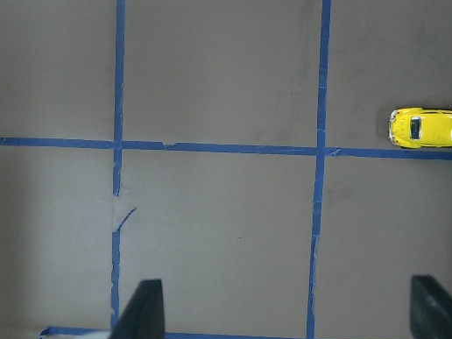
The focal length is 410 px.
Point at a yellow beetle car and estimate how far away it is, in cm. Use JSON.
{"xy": [414, 126], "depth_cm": 45.3}
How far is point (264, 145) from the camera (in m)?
0.490
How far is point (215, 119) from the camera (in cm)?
48.8
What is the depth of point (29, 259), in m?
0.506
